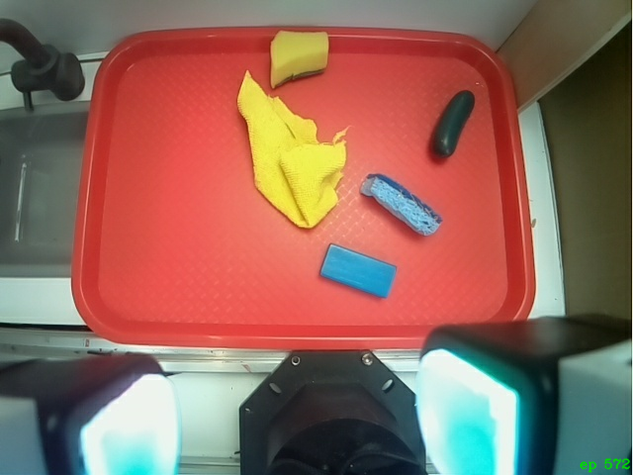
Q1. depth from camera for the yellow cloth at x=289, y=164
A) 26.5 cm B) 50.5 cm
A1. A)

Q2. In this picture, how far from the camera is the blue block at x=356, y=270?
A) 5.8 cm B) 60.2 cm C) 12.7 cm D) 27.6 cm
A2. D)

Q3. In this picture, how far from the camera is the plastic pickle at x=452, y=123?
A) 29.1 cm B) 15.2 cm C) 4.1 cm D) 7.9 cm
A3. A)

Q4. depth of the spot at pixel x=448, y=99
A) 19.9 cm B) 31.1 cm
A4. B)

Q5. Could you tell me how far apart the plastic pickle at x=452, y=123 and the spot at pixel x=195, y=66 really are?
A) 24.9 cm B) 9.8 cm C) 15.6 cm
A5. A)

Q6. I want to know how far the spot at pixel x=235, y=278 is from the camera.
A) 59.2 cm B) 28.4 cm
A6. B)

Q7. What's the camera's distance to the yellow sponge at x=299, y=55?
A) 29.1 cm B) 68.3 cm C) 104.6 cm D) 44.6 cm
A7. A)

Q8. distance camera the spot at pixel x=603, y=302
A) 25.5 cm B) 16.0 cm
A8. A)

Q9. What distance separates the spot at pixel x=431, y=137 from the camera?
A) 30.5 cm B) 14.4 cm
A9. A)

